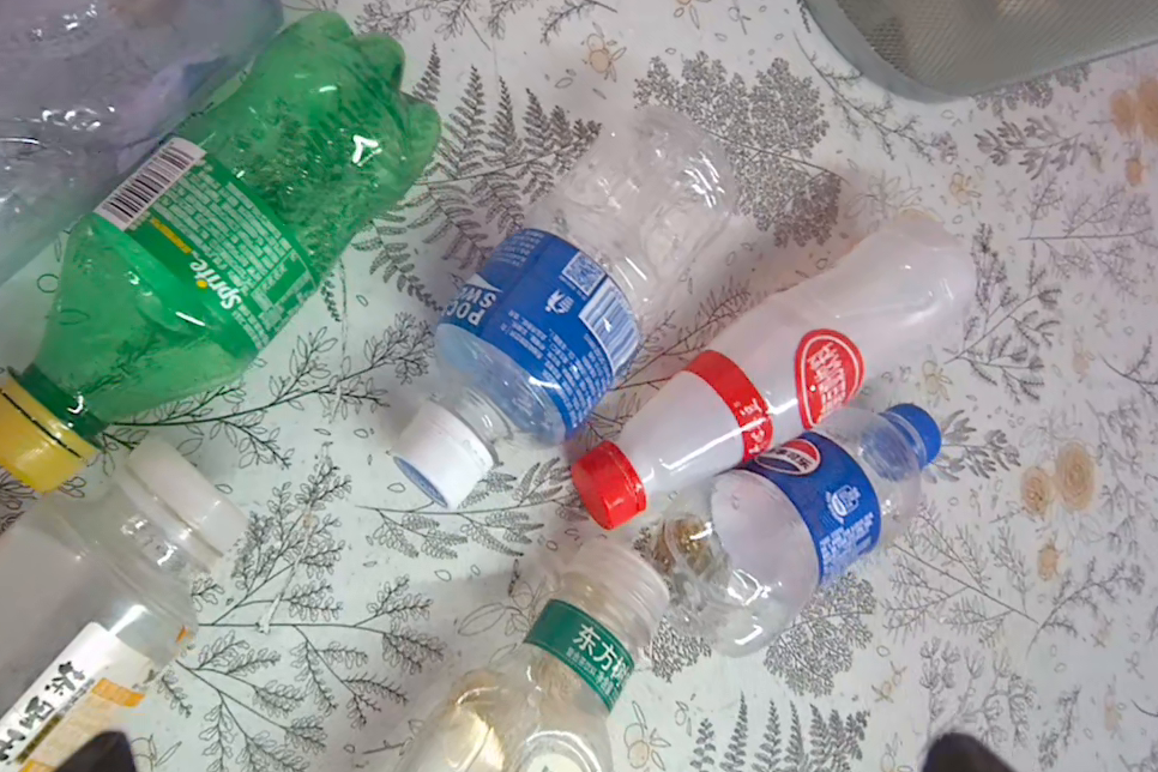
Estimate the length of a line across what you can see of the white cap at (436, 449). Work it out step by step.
Physical size ~ 2.9 cm
Opposite edges: (408, 425), (476, 483)
Apparent size = sqrt((476 - 408)**2 + (483 - 425)**2) = 89 px
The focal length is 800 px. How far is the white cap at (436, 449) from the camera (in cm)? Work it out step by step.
Distance from the camera = focal length * physical size / apparent size = 800 * 2.9 / 89 = 26.1 cm
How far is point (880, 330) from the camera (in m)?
0.351
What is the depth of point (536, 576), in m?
0.331
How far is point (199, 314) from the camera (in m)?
0.226
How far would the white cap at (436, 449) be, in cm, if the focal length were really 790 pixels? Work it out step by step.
Distance from the camera = focal length * physical size / apparent size = 790 * 2.9 / 89 = 25.7 cm
